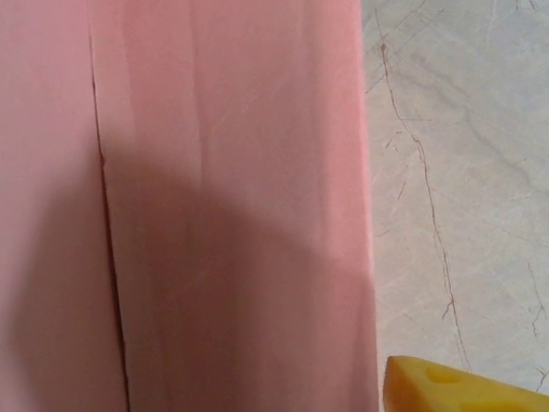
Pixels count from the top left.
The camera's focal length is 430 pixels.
Give me the direct distance from the point at (220, 352) to the box at (210, 197). I need it in centimeters.
2.4 cm
distance from camera to the point at (379, 274) in centimeters?
16.1 cm
how far away is the box at (210, 197) from the camera in this shot
I need it in centimeters.
6.3 cm
Which is the more faraway one, the point at (452, 200) or the point at (220, 352)?
The point at (452, 200)
Looking at this photo, what's the depth of the point at (311, 205) in centimeters?
6.2 cm
Give the depth of the point at (427, 325) relative to the camera. I need it in centimeters.
15.8 cm
i need the depth for the point at (155, 213)
I need it in centimeters.
6.3 cm
